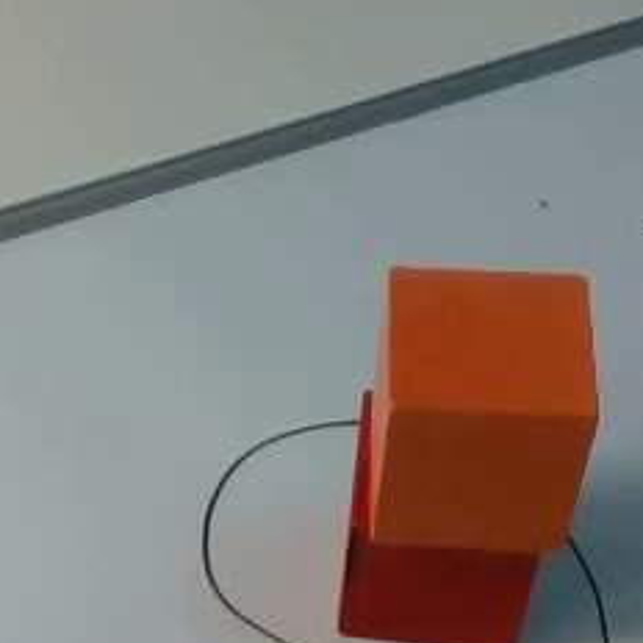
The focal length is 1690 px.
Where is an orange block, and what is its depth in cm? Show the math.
Position in the image: (486, 400)
Opposite edges: (478, 546), (492, 272)
Size in the image = √((492 - 478)² + (546 - 272)²) = 274 px
Physical size ≈ 6.8 cm
Depth = focal length · physical size / size in the image = 1690 · 6.8 / 274 = 41.9 cm
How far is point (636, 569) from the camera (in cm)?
49.3
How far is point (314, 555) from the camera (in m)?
0.498
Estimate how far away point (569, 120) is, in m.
0.641
